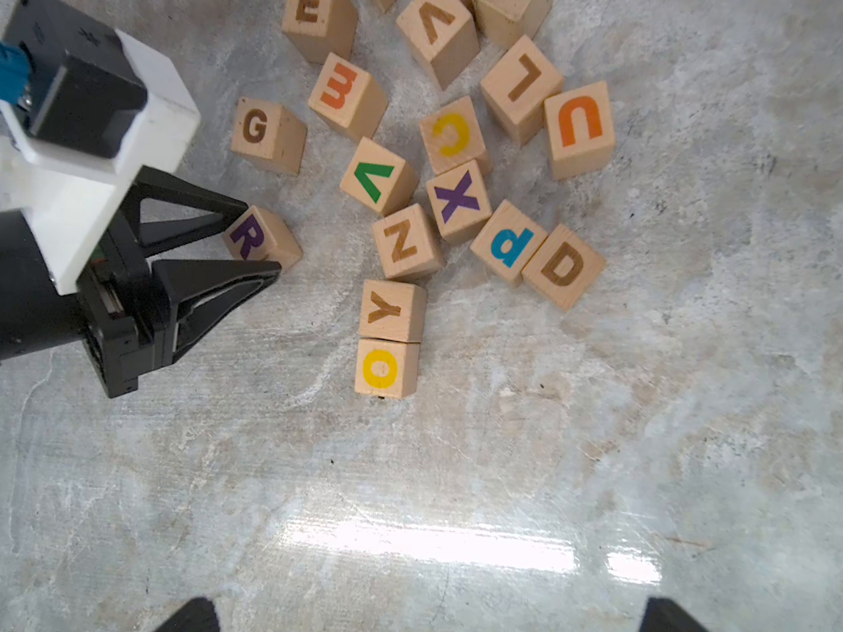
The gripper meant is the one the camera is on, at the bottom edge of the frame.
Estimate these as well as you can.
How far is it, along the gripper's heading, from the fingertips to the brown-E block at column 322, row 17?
Around 24.0 centimetres forward.

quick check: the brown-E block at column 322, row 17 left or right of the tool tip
Left, as far as I can tell.

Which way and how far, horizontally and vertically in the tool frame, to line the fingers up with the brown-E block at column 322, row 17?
It's 6.8 centimetres left and 14.1 centimetres up in the gripper's frame.

